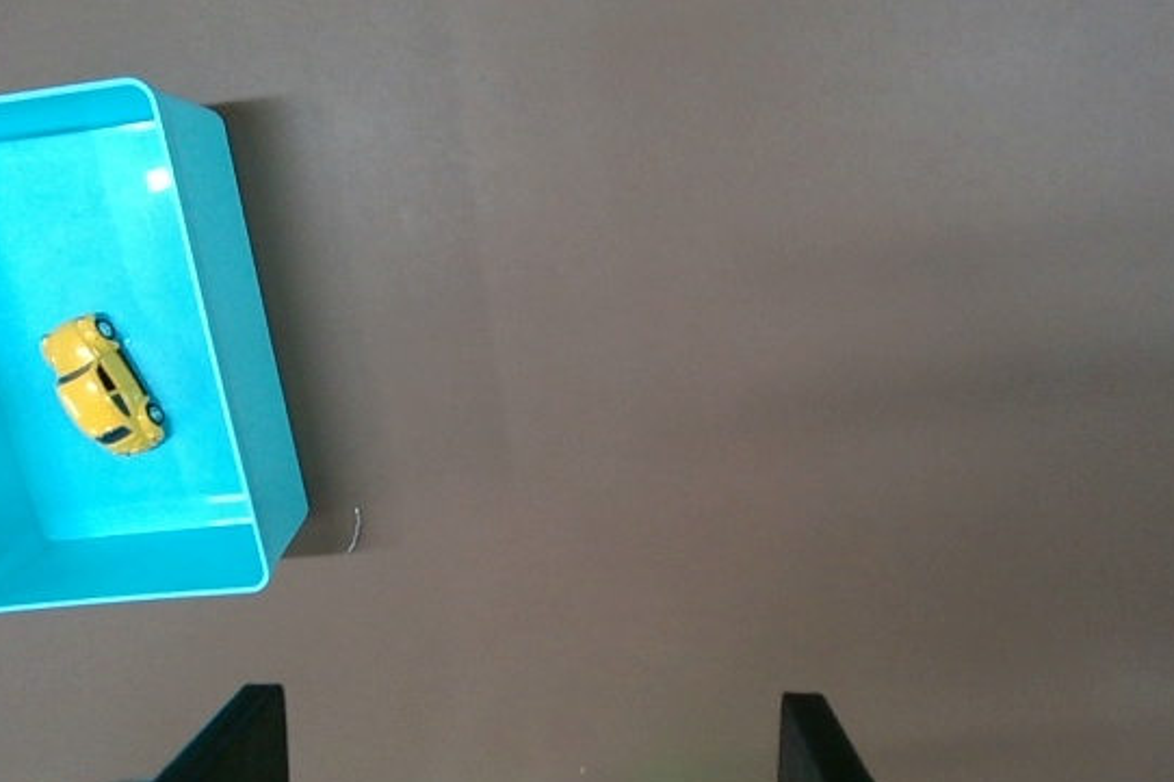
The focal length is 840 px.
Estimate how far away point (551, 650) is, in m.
0.669
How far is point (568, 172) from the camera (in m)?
0.567
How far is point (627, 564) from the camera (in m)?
0.645
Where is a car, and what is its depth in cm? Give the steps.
Location: (105, 386)
Edges: (64, 325), (137, 453)
Apparent size = √((137 - 64)² + (453 - 325)²) = 147 px
Actual size ≈ 10.3 cm
Depth = focal length · actual size / apparent size = 840 · 10.3 / 147 = 58.9 cm
